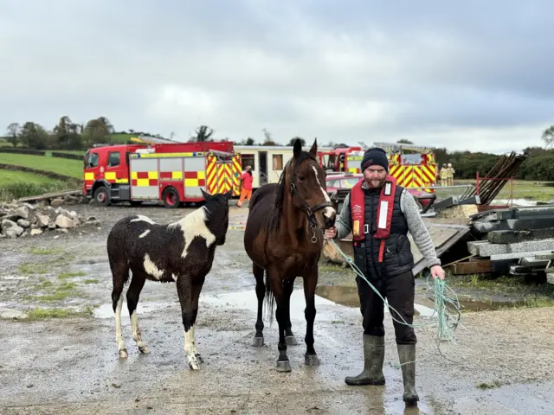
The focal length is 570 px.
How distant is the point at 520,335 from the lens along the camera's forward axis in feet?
19.6

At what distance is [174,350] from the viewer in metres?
5.82

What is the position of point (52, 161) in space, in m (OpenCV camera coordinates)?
(-18.56, -3.83, 47.38)

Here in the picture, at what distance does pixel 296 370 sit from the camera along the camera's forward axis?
5160 millimetres

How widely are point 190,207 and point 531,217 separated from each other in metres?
19.1

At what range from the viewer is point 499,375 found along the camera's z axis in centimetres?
484

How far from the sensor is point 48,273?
10.7 meters

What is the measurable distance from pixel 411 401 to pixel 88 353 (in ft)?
10.7

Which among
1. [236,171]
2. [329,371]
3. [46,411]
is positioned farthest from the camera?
[236,171]

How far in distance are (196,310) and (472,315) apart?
3453 mm

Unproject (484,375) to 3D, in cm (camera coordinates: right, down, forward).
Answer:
(176, 143, 486)

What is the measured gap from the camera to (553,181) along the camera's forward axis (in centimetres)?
3384

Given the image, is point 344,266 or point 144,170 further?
point 144,170

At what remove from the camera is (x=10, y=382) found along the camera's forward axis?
16.1 feet

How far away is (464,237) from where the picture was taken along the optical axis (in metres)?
9.66

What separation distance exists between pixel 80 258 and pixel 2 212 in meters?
6.73

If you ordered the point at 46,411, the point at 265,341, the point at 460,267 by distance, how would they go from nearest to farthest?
the point at 46,411 → the point at 265,341 → the point at 460,267

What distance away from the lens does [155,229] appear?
567 cm

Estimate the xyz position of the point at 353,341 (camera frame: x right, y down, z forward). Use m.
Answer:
(0.81, 1.42, 6.03)

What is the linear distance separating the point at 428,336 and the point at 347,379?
1704 millimetres

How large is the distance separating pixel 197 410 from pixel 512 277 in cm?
658

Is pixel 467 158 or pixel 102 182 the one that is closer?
pixel 102 182

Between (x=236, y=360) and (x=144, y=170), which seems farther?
(x=144, y=170)
